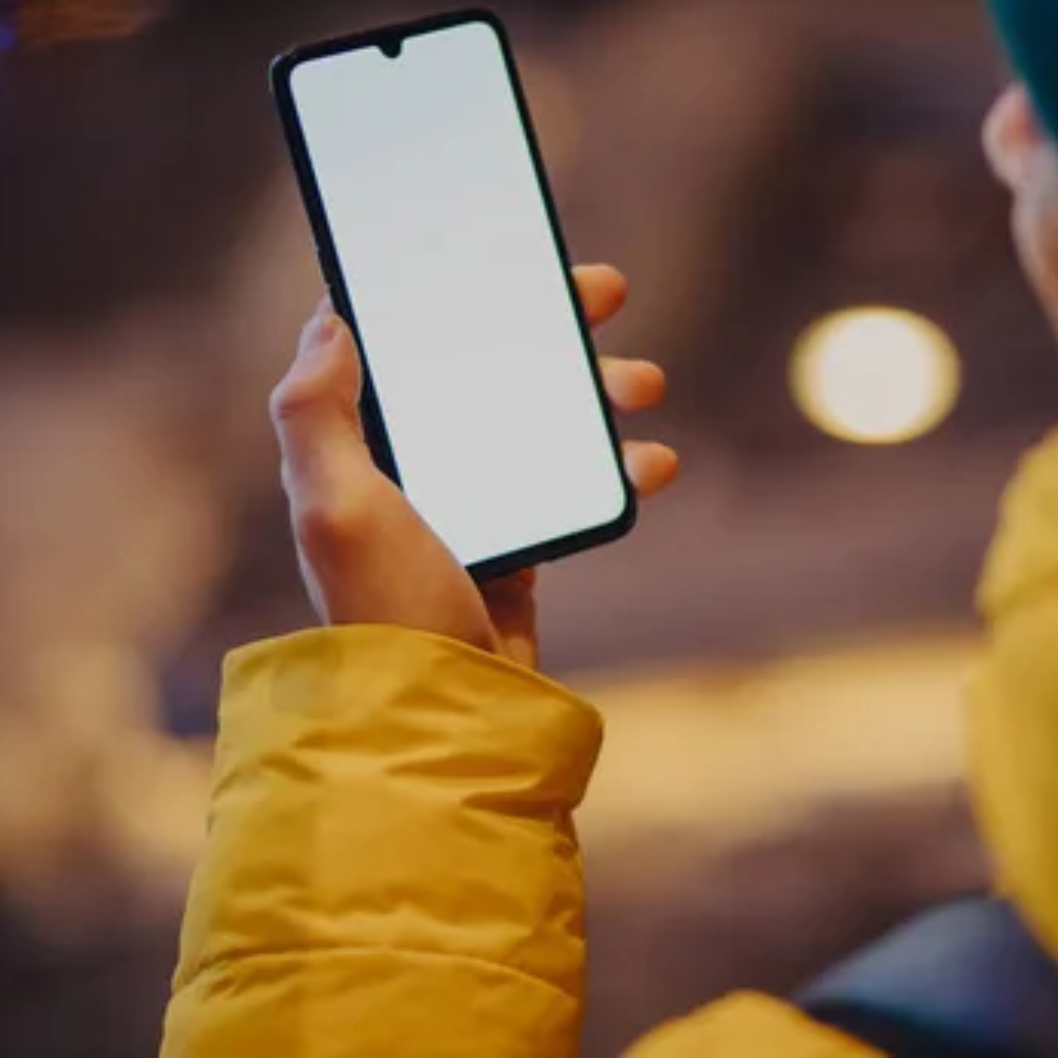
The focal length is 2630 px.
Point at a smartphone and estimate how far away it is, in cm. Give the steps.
Position in the image: (457, 285)
Opposite edges: (371, 35), (542, 561)
Size in the image = √((542 − 371)² + (561 − 35)²) = 553 px
Real size ≈ 15.2 cm
Depth = focal length × real size / size in the image = 2630 × 15.2 / 553 = 72.3 cm
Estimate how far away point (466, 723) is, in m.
0.60
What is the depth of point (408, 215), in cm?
72.1
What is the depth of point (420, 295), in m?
0.72
